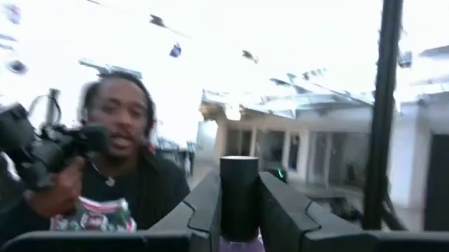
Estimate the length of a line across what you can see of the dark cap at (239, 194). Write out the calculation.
Actual size ≈ 3.3 cm
Edges: (239, 155), (241, 241)
Size in the image = √((241 - 239)² + (241 - 155)²) = 86 px
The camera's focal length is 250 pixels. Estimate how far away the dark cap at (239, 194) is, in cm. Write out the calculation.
Distance from the camera = focal length · actual size / size in the image = 250 · 3.3 / 86 = 9.6 cm
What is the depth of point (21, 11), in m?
2.107
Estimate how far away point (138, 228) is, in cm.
56.2
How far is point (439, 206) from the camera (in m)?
3.426
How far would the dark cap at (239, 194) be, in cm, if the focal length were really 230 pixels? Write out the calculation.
Distance from the camera = focal length · actual size / size in the image = 230 · 3.3 / 86 = 8.8 cm
